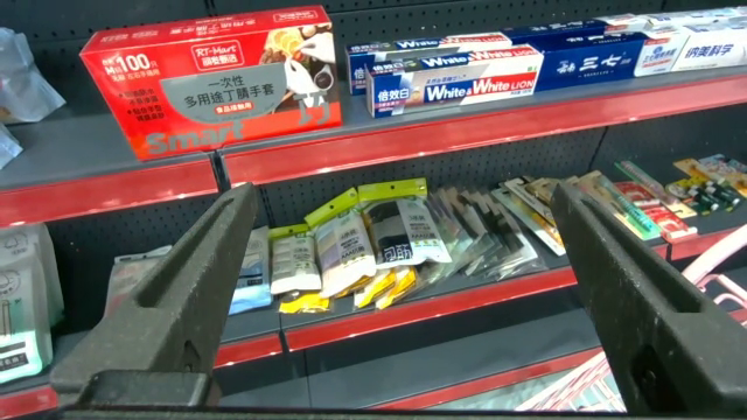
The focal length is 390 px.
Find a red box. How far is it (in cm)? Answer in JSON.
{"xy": [211, 82], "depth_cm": 38.8}
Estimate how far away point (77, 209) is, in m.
0.42
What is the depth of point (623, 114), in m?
0.52
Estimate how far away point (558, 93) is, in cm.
50.4
